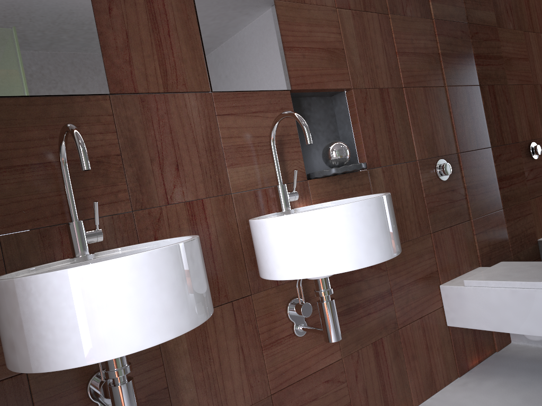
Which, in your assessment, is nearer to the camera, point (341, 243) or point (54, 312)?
point (54, 312)

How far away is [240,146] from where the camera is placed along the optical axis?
1478 millimetres

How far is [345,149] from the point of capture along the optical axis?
1.67 meters

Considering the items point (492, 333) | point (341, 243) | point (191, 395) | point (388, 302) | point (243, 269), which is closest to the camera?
point (341, 243)

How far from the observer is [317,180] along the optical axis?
166cm

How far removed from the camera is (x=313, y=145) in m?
1.82

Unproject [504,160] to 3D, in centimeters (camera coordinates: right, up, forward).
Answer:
(116, 21, 232)

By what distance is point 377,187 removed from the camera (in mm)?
1842

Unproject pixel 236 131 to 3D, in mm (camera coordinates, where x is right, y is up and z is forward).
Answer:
(-109, 226, 1477)

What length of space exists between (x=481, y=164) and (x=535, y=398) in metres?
1.07

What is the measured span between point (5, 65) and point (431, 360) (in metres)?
1.80

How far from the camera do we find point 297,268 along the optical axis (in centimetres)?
119

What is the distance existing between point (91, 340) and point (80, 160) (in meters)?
0.38

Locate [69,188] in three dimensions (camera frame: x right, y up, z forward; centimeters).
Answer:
(-48, 3, 111)

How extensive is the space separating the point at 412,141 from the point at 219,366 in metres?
1.23

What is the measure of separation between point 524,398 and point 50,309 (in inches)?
67.9

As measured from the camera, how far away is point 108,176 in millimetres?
1226

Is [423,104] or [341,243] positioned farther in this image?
[423,104]

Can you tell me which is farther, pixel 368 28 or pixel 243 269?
pixel 368 28

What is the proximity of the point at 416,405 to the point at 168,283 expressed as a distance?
1.40 m

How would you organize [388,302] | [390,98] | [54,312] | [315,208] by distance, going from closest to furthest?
1. [54,312]
2. [315,208]
3. [388,302]
4. [390,98]

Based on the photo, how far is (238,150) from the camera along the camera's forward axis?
1473 mm

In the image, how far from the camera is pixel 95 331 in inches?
31.1
